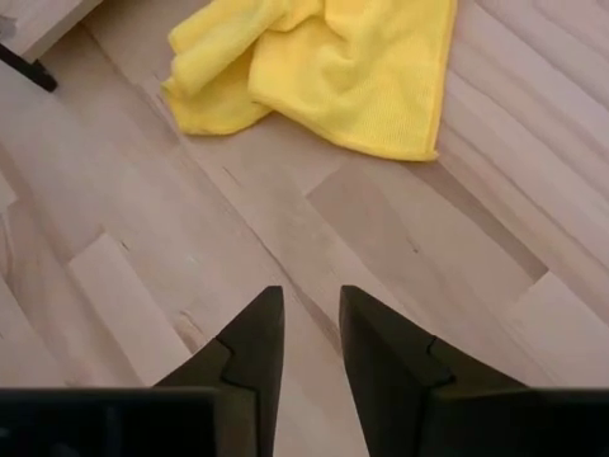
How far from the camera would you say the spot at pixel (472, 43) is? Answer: 0.327 meters
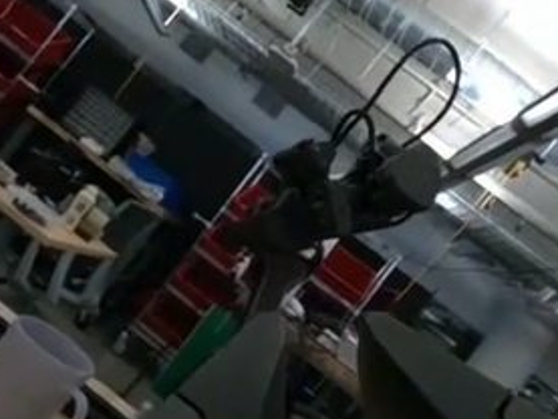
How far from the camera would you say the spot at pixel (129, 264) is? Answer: 3.993 meters
